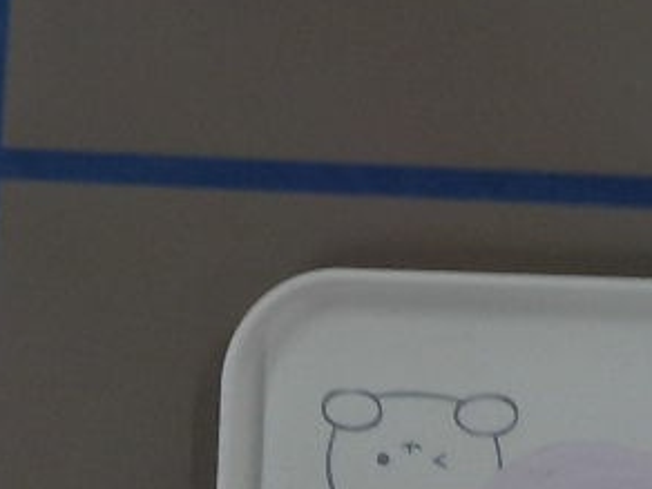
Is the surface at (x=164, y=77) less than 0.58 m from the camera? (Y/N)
Y.
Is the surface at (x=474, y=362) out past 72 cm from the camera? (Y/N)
N.
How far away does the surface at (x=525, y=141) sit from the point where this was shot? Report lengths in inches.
Depth: 12.8 in.
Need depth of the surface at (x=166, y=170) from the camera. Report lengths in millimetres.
Maybe 333 mm.
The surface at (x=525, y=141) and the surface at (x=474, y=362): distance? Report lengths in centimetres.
About 7.1 cm, straight-line.
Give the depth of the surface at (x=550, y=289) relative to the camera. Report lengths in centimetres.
Depth: 31.3 cm.
